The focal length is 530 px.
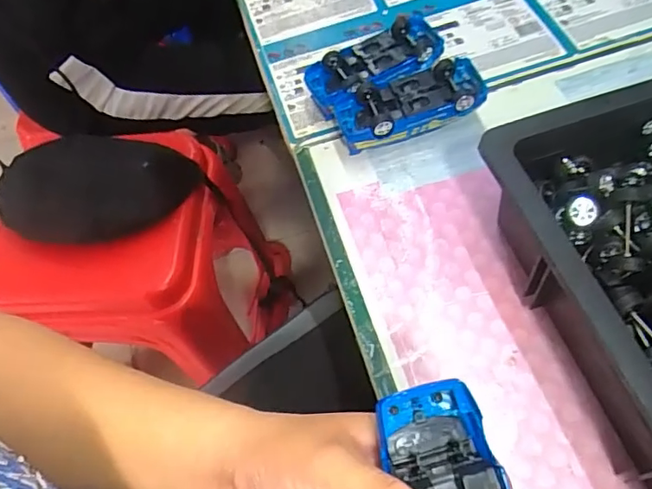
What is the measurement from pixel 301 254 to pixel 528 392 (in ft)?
3.34

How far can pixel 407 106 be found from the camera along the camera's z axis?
48.1 centimetres

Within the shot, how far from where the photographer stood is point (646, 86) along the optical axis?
400 millimetres

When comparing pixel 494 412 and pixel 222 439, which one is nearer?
pixel 222 439

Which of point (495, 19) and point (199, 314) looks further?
point (199, 314)

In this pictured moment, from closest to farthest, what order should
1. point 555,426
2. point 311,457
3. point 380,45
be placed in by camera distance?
point 311,457 → point 555,426 → point 380,45

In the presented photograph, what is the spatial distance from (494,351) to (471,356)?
18mm

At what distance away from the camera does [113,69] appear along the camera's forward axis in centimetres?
86.2

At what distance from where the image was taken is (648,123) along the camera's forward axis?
0.40 m

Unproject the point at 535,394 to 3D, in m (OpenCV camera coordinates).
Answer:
(0.147, 0.105, 0.371)

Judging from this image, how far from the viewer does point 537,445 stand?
35.2 cm

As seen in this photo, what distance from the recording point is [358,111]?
0.50 meters

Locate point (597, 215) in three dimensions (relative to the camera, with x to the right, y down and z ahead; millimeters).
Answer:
(174, -18, 339)

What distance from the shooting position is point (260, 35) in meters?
0.60

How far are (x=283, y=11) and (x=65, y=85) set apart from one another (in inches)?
16.32

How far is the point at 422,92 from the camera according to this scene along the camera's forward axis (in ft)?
1.59

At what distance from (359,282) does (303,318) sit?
153 millimetres

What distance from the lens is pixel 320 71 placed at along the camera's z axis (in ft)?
1.72

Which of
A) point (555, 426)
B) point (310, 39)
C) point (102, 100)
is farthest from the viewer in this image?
point (102, 100)

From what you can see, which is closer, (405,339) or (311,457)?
(311,457)

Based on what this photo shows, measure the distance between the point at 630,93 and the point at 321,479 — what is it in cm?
35.1

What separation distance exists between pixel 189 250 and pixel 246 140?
2.483 ft

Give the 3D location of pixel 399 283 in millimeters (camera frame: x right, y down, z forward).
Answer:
(59, 32, 426)
